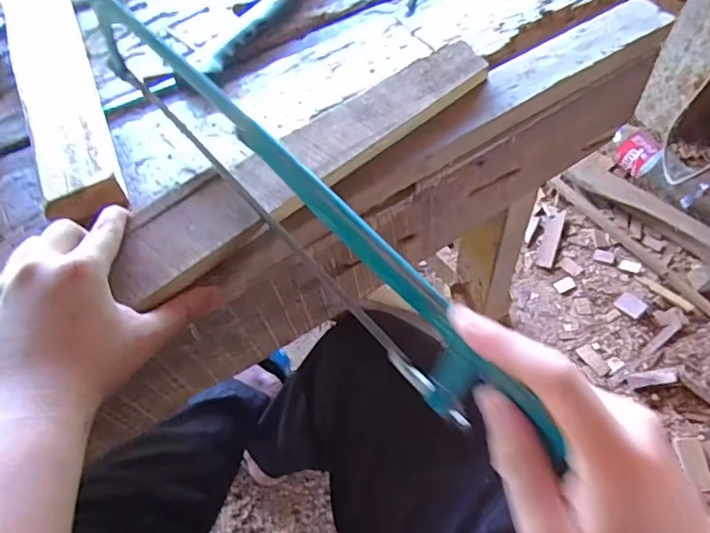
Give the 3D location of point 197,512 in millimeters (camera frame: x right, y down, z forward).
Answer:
(-149, 233, 503)

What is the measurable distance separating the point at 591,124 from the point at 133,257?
18.64 inches

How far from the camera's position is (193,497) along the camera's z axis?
1.678 feet

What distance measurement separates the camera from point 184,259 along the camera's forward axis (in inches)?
14.08

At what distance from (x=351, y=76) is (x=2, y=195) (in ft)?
1.023

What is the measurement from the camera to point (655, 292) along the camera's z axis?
1137 mm

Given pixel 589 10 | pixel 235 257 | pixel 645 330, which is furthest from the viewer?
pixel 645 330

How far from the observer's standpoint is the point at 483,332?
0.757 feet

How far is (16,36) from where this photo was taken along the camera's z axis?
49.7cm

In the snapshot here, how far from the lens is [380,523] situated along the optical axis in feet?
1.325

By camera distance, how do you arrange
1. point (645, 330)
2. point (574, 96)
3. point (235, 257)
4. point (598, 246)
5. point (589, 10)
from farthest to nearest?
point (598, 246)
point (645, 330)
point (589, 10)
point (574, 96)
point (235, 257)

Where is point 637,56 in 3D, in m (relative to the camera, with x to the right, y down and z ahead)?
(0.279, -0.207, 0.519)

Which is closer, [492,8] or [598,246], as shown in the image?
[492,8]

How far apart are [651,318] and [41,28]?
1.155 m

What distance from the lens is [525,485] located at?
23.6 centimetres

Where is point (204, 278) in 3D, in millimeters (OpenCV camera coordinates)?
(-103, 8, 364)

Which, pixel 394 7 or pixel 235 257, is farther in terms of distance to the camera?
pixel 394 7

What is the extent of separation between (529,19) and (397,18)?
0.133 metres

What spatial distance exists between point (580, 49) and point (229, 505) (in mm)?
885

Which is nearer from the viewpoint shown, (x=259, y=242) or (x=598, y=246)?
(x=259, y=242)

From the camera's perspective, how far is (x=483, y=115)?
0.449 m

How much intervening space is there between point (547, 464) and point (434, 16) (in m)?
0.461

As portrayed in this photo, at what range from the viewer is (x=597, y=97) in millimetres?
527
